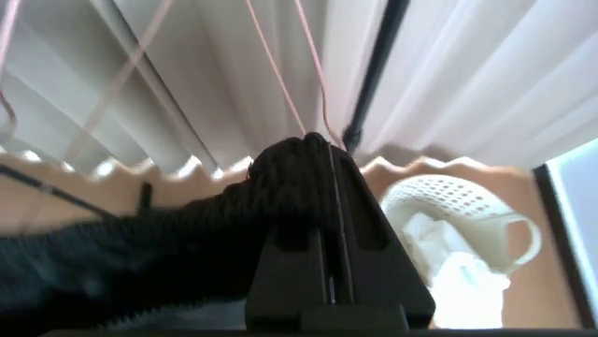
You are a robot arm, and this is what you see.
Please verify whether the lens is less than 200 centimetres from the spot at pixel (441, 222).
Yes

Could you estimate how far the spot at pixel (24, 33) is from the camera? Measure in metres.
Approximately 0.65 metres

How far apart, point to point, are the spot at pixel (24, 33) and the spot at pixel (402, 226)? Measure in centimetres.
Approximately 130 centimetres

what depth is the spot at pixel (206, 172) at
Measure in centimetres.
Approximately 131 centimetres

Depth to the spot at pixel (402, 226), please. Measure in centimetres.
Approximately 126 centimetres

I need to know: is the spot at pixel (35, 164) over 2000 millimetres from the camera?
No

